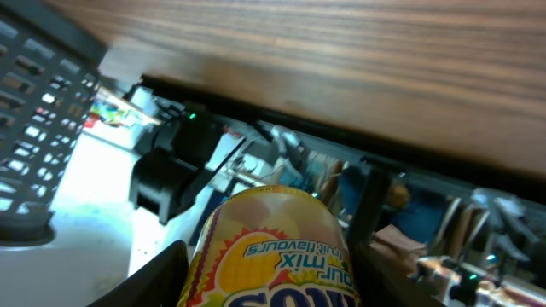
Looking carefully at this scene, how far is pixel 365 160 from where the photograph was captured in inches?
11.71

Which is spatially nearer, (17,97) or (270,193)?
(270,193)

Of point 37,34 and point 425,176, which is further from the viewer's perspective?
point 37,34

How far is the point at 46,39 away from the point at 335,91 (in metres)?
0.35

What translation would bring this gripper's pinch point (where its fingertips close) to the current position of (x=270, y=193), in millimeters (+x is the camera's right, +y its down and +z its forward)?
(0, -21, 0)

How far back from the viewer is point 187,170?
339 millimetres

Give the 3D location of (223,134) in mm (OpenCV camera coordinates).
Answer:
(-65, -25, 386)

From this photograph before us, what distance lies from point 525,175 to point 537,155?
0.04 metres

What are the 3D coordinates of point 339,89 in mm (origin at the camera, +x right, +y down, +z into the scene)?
(53, -48, 211)

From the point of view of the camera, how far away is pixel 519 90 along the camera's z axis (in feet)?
0.44

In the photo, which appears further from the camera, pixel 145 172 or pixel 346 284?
pixel 145 172

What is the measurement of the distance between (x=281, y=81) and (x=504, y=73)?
0.16m

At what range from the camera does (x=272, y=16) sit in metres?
0.16

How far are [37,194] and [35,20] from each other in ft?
0.71

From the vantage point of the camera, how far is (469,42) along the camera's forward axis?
12.1cm

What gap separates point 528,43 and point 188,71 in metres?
0.30

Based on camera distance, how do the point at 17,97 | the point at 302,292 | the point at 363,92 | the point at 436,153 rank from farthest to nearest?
the point at 17,97, the point at 436,153, the point at 363,92, the point at 302,292

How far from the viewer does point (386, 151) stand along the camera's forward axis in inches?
10.84

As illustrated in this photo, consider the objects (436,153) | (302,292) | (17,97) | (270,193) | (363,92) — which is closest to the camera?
(302,292)

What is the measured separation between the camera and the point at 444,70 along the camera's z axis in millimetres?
144

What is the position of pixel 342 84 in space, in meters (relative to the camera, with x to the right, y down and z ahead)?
(0.053, -0.050, 0.204)

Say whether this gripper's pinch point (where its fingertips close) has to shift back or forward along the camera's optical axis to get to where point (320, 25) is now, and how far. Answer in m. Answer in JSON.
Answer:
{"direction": "forward", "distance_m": 0.058}

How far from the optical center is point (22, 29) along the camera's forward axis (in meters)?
0.31

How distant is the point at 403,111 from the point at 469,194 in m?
0.12

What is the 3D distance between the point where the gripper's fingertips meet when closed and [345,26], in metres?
0.12

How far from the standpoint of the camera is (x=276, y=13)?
159 millimetres

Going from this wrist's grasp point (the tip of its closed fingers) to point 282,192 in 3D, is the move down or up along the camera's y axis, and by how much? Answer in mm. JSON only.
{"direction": "up", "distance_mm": 21}
